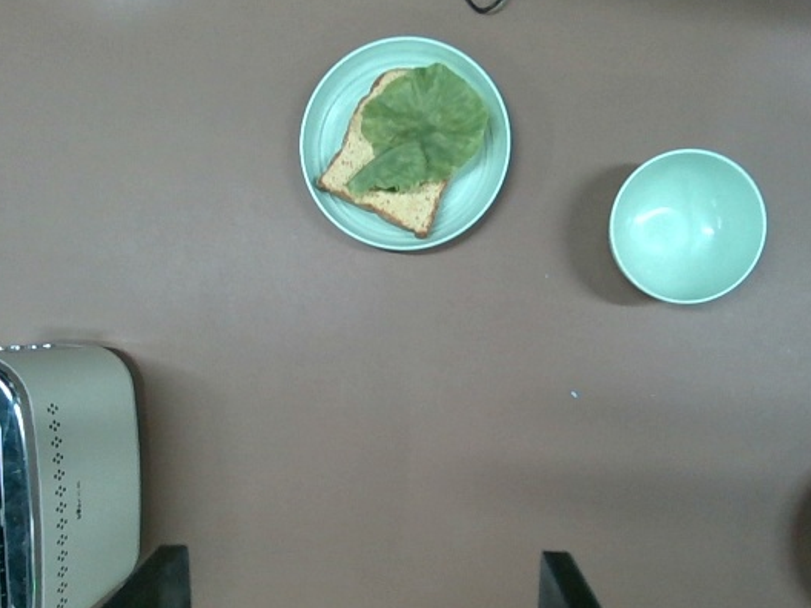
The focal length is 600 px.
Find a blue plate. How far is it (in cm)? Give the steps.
Position in the image: (475, 186)
Edge pixels: (329, 219), (480, 68)
Span in the image = sqrt((480 - 329)**2 + (219 - 68)**2) = 214 px
True span ~ 20.0 cm
Distance = focal length * true span / span in the image = 600 * 20.0 / 214 = 56.1 cm
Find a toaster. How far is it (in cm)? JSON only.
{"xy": [23, 489], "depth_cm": 43.8}
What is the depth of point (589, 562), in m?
0.592
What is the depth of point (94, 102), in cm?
59.4
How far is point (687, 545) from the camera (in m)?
0.585
